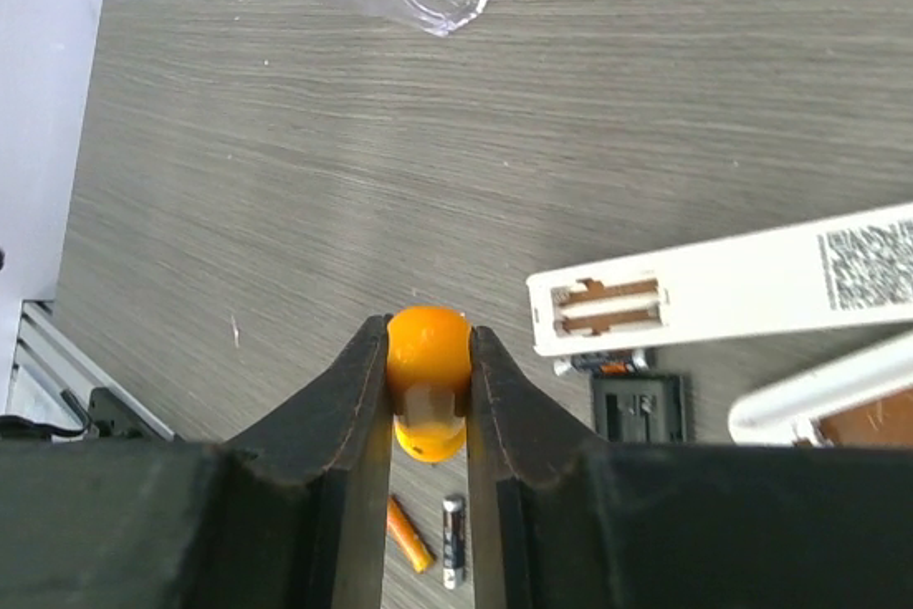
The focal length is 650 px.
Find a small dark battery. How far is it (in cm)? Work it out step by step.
Pixel: (452, 503)
Edges: (454, 495), (454, 588)
Apparent size = 588 - 495 = 93 px
Physical size ~ 4.4 cm
Depth = focal length * physical size / apparent size = 650 * 4.4 / 93 = 30.8 cm
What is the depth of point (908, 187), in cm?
21.2
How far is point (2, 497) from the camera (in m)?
0.03
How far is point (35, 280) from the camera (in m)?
0.70
